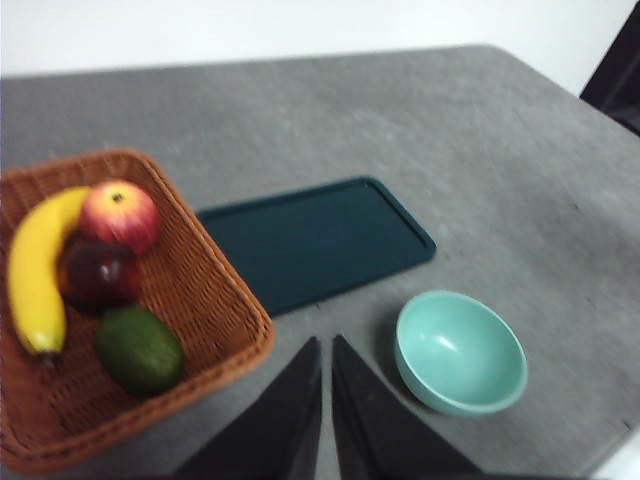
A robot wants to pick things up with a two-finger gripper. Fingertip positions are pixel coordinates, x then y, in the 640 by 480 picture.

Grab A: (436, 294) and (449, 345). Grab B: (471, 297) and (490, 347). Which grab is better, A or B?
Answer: A

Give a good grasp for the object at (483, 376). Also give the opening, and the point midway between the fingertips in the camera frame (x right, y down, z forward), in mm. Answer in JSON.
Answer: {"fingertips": [[440, 365], [476, 451]], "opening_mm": 79, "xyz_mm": [116, 148, 409]}

